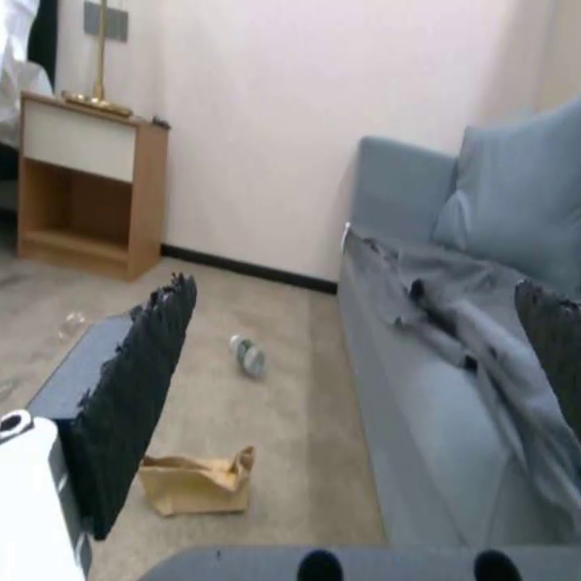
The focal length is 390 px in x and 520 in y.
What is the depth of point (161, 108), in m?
1.719
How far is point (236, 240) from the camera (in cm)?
183.5
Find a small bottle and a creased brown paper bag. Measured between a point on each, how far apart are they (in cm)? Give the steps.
Small bottle: pixel (248, 353), depth ~ 104.1 cm
Creased brown paper bag: pixel (180, 485), depth ~ 63.0 cm
Offset across the image ~ 11.6 cm
Depth offset = 104.1 - 63.0 = 41.1 cm
Straight-line distance = sqrt(offset across the image**2 + depth offset**2) = sqrt(11.6**2 + 41.1**2) = 42.7 cm
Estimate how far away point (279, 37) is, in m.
1.703
